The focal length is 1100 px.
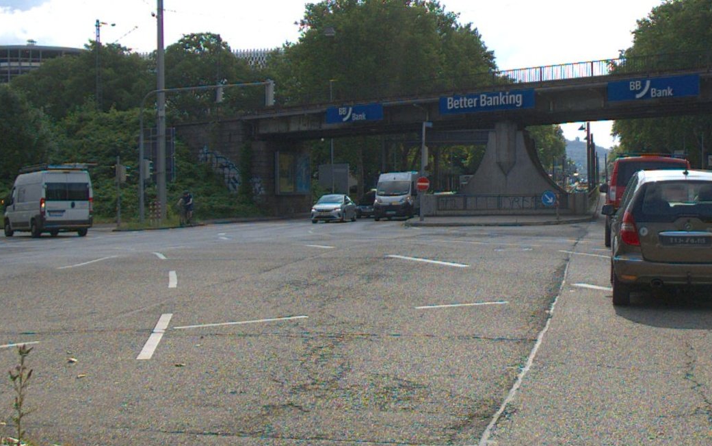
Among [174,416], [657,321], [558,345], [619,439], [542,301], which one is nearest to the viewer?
[619,439]

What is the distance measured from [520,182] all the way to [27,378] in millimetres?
50913

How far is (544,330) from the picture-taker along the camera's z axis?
11893 millimetres

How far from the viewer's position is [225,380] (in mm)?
9434

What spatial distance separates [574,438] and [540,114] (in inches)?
2026

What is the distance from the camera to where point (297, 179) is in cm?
7949

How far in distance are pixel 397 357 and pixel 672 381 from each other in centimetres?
260

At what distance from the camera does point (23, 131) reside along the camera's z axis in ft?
233

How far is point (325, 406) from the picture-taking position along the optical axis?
8.44 m

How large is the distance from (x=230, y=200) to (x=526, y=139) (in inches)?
831

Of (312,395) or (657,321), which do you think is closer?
(312,395)

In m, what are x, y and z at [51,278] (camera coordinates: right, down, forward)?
(-5.18, 0.89, 19.48)

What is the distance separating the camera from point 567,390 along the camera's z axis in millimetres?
8686

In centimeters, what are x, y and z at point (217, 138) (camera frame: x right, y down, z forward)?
(-950, -558, 7701)

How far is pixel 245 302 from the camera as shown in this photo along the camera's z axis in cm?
1479

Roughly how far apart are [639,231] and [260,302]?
5.04m

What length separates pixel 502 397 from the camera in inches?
338

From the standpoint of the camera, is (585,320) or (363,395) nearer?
(363,395)

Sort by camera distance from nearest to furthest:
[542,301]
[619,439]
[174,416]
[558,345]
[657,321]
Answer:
1. [619,439]
2. [174,416]
3. [558,345]
4. [657,321]
5. [542,301]

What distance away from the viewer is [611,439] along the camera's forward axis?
715 centimetres

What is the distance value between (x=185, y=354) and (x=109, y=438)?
3170mm

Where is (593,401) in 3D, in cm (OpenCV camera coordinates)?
(178, 128, 824)

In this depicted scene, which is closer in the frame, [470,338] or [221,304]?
[470,338]
